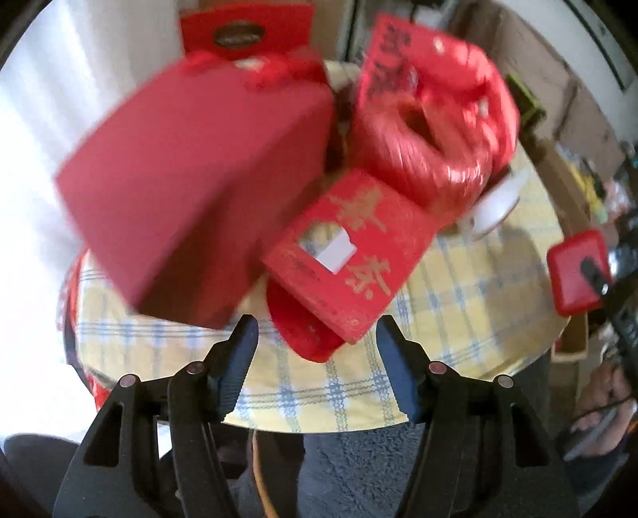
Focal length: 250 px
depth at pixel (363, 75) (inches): 8
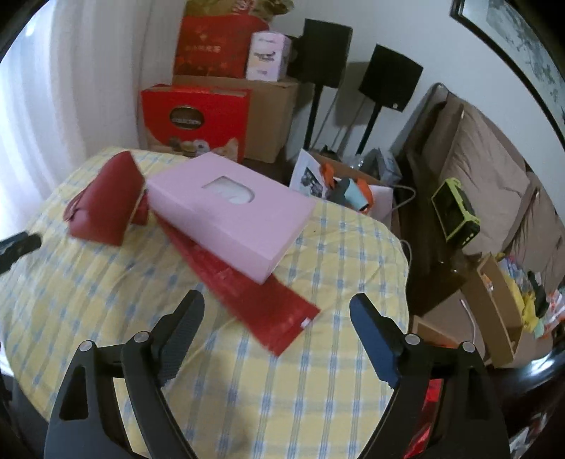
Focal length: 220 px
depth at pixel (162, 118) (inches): 20
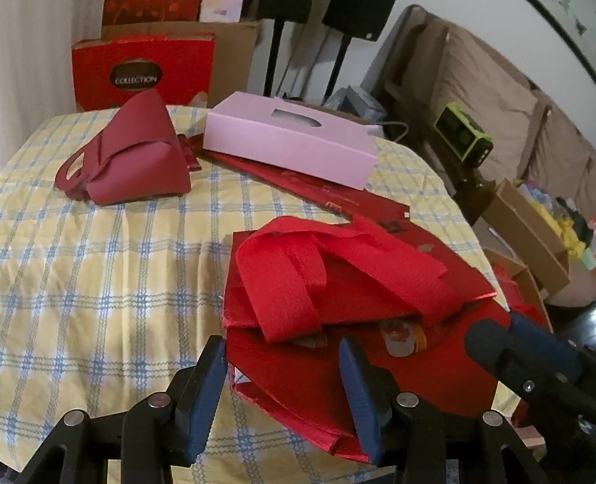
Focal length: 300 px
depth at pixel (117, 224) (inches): 8
